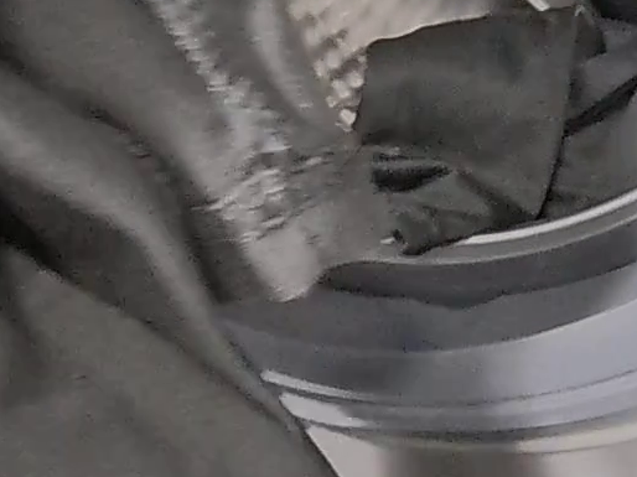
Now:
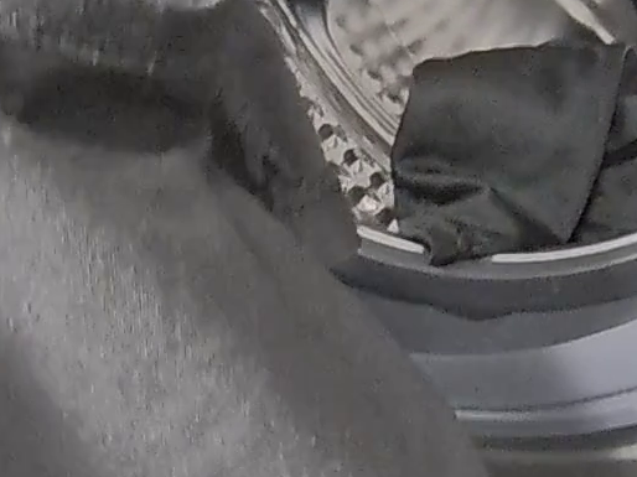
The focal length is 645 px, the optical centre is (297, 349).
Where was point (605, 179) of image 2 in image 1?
[568, 147]
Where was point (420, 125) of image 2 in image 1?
[378, 110]
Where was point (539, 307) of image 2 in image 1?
[526, 287]
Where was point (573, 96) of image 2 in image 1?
[529, 65]
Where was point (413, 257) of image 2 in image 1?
[385, 249]
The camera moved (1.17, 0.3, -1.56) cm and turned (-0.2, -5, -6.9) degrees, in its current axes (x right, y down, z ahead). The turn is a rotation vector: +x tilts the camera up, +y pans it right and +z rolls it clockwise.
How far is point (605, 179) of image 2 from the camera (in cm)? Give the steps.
Match in image 1: (568, 147)
Lens distortion: too large to triangulate
Depth by eye ≈ 25.8 cm
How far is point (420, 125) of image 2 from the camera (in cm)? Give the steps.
Match in image 1: (378, 110)
Lens distortion: too large to triangulate
Depth by eye ≈ 24.2 cm
